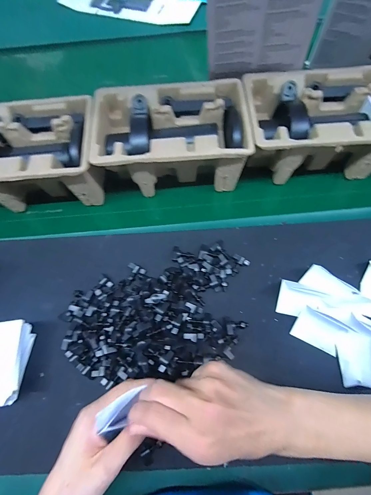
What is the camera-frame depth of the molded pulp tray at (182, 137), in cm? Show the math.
Opposite edges: (90, 137), (253, 137)
True span across the view ≈ 26.5 cm
Span in the image = 253 - 90 = 163 px
Focal length ≈ 260 px
Distance = focal length * true span / span in the image = 260 * 26.5 / 163 = 42.3 cm
